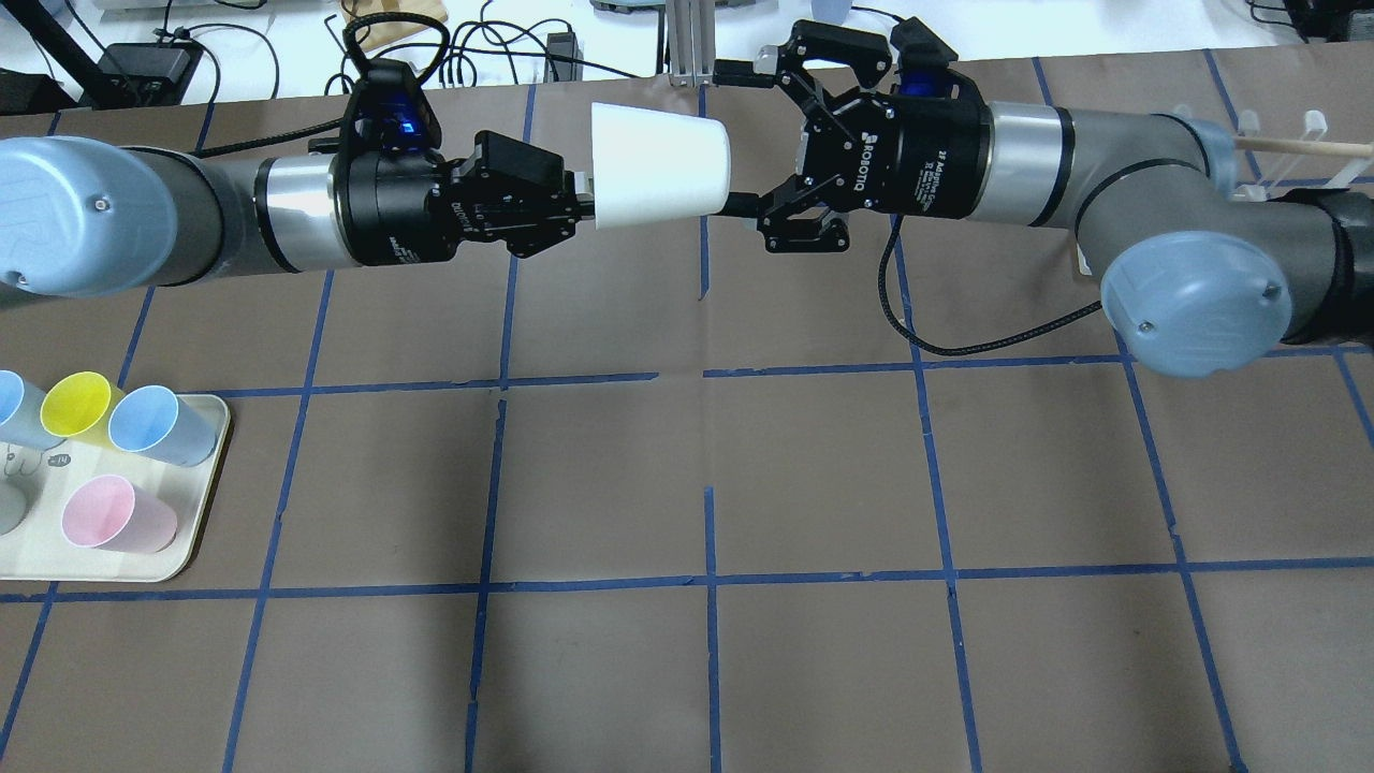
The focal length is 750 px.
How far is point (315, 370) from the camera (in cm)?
91.2
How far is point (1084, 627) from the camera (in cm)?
74.7
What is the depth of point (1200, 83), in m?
1.03
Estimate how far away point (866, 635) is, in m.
0.75
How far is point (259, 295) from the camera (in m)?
0.97
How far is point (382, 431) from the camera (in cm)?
87.5
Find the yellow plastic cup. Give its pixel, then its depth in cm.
(78, 406), 85.7 cm
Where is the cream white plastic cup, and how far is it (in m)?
(15, 492), 0.855 m
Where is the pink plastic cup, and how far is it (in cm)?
(108, 512), 81.3 cm
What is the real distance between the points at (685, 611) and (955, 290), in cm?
49.8
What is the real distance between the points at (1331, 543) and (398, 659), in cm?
96.4
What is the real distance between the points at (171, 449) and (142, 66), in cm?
79.1
